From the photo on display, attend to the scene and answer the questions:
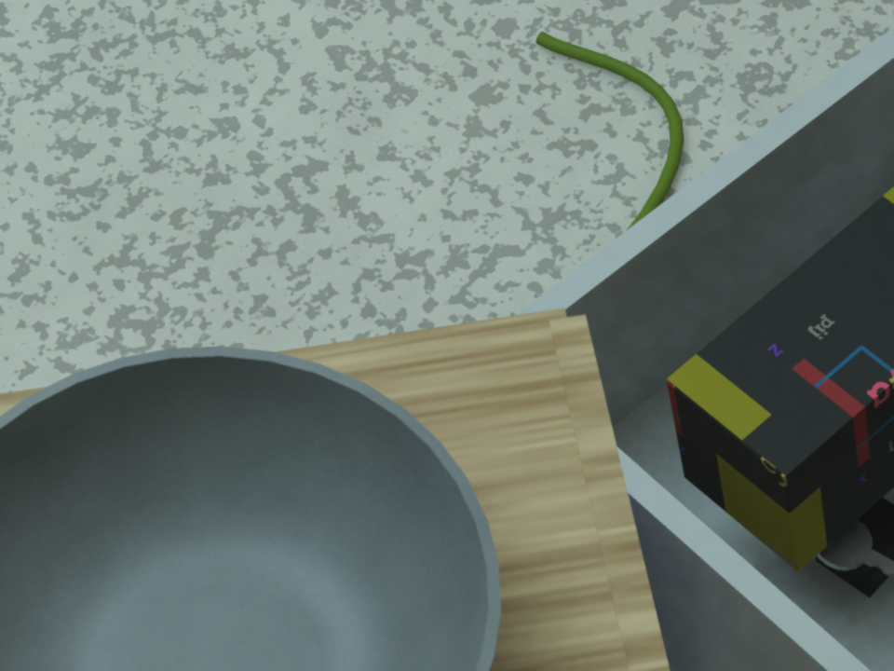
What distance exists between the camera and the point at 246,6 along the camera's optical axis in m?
1.564

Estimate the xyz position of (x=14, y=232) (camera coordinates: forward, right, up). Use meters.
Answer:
(1.489, -0.199, 0.047)

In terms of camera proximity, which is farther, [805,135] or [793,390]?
[805,135]

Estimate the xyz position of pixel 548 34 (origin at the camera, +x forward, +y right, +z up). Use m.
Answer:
(1.542, 0.049, 0.143)

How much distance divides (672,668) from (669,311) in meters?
0.156

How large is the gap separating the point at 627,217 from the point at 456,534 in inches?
27.78

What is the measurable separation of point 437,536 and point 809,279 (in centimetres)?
53.1

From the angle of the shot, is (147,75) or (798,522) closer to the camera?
(798,522)

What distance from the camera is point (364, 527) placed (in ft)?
2.667

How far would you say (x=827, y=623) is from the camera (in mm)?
1357

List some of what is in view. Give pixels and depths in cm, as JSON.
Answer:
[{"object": "key", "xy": [855, 551], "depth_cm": 134.0}]

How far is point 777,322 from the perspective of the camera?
4.241 ft

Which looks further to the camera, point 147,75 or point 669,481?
point 147,75

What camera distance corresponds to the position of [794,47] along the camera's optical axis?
154.1cm

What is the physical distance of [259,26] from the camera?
1556mm

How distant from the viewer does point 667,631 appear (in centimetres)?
131.0

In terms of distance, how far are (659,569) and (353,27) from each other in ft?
1.272

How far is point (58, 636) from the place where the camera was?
80.7 cm
